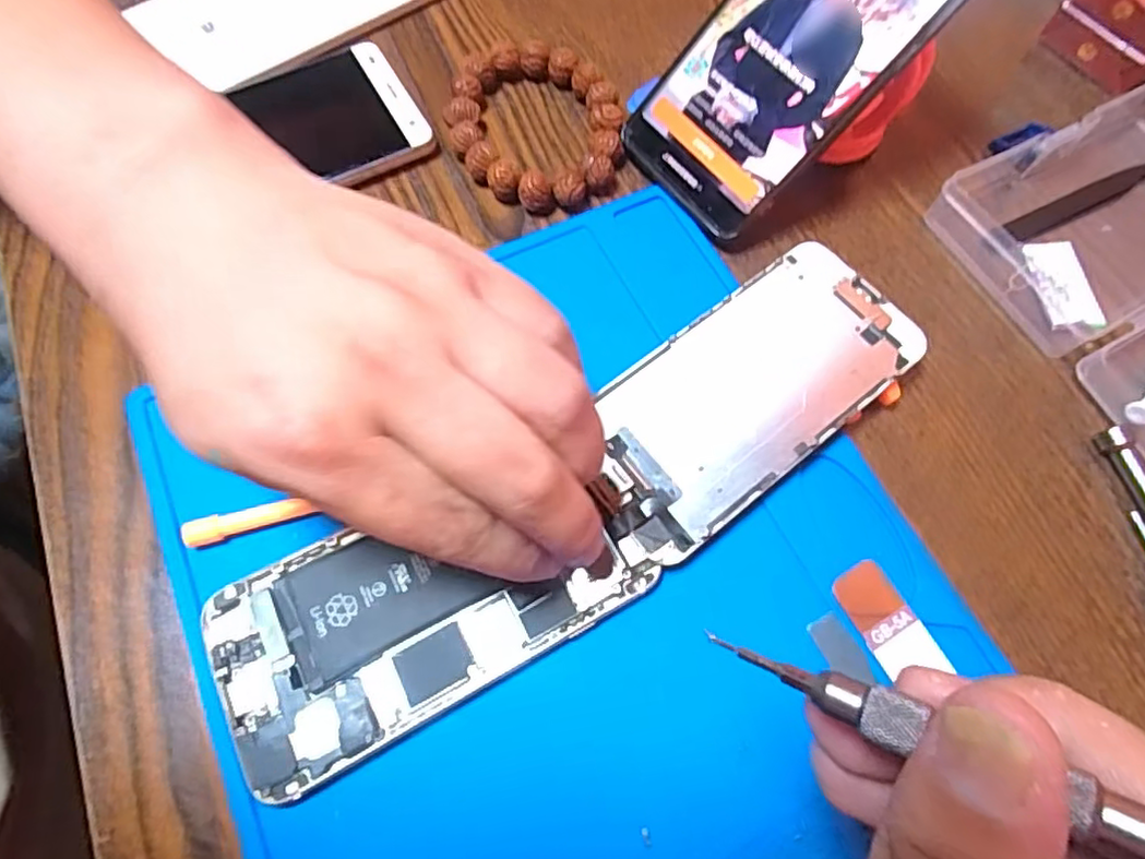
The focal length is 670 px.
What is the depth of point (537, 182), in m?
0.297
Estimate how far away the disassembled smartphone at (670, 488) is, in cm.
23.2
